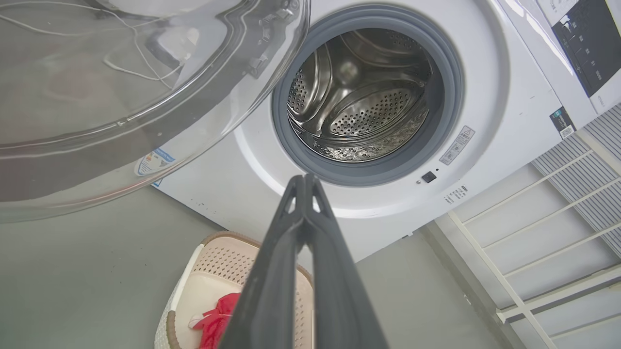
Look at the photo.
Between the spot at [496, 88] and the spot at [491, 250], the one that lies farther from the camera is the spot at [491, 250].
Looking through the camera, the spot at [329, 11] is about 367 millimetres away.
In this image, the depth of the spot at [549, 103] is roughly 391 millimetres.
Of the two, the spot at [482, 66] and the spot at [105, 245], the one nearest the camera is the spot at [482, 66].
